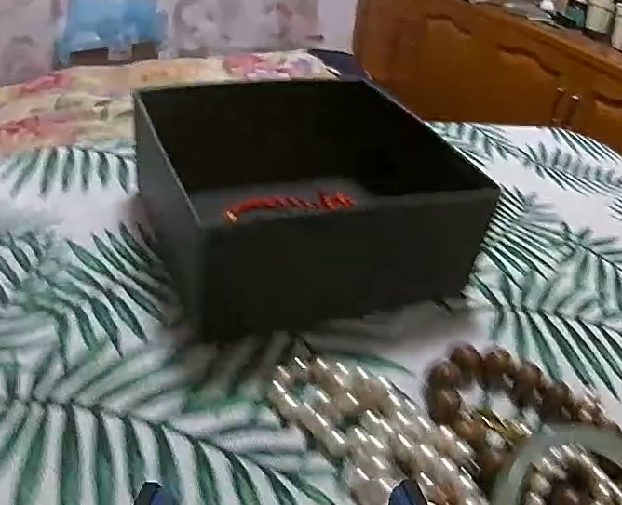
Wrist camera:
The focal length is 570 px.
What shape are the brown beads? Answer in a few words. Round, like small balls
Less than 200 cm between the lens and the bed at pixel (23, 112)? (Y/N) Y
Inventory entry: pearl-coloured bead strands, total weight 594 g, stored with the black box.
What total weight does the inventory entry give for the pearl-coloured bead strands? The entry gives a total weight of 594 g.
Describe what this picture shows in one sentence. An open black box with a red beaded item inside sits on a white cloth printed with green leaves, with pearly and brown bead strands and a pale green ring in front of it.
Please estimate how far the bed at pixel (23, 112) lies from the wooden sideboard at pixel (610, 93). 137.7 cm
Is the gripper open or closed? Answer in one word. Open
What is the depth value of the point at (123, 298)? 22.9 cm
